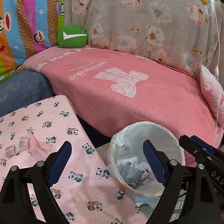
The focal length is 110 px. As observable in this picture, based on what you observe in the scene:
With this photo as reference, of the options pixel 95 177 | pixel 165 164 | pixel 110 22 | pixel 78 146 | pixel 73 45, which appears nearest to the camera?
pixel 165 164

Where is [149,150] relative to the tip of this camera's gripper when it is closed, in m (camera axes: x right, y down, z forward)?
(0.045, 0.003, -0.030)

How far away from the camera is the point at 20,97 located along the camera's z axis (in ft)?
1.552

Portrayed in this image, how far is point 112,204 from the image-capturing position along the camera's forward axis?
17.8cm

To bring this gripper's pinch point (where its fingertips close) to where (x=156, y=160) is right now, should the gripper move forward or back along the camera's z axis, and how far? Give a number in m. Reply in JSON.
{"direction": "back", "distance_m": 0.048}

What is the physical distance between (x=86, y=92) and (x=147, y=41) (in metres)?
0.713

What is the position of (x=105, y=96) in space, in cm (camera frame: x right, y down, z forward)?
(-2.6, -5.9, 40.9)

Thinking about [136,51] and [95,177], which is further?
[136,51]

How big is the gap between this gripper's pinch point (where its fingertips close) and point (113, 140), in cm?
16.3

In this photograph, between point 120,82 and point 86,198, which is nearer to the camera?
point 86,198

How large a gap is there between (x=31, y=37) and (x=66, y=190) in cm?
110.3

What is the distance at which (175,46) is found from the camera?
2.012ft

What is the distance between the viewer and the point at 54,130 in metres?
0.302

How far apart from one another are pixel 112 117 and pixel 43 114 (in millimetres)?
280

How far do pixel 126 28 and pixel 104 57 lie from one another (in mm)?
368

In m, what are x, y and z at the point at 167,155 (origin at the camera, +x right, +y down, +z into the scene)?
(0.214, 0.164, 0.342)

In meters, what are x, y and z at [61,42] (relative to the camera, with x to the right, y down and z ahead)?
(-0.528, -0.749, 0.862)

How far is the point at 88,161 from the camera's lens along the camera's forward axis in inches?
9.92

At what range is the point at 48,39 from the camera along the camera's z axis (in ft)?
2.468

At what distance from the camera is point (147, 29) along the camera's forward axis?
0.632 metres

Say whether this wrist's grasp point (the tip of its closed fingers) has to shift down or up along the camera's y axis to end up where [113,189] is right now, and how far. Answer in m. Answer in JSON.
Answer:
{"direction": "down", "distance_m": 0.151}

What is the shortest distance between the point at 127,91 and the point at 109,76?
0.479 ft

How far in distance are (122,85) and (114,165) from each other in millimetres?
324

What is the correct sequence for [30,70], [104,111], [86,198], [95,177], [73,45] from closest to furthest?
[86,198]
[95,177]
[104,111]
[30,70]
[73,45]

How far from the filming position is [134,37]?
0.741 metres

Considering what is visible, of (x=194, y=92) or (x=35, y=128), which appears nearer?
(x=35, y=128)

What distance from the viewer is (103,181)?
0.722ft
